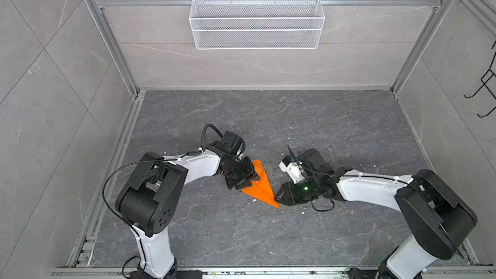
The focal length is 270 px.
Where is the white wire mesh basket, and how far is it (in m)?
(225, 28), 0.959 m
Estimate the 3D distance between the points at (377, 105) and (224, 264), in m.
0.873
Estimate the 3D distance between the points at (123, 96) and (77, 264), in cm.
64.7
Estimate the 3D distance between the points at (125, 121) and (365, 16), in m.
1.054
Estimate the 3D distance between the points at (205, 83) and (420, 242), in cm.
99.6
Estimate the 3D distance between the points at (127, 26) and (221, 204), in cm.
73.7
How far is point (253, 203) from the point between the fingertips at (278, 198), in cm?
8.5
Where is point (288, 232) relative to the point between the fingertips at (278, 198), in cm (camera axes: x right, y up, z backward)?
2.8, -9.0, 4.6
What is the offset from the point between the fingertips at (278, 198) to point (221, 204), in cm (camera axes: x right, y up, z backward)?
-18.4, -2.3, -0.7
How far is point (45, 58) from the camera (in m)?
0.748
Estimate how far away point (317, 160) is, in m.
0.745
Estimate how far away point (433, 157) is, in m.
1.060
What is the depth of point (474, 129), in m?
0.856
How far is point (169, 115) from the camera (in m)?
1.140
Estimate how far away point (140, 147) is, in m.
1.043
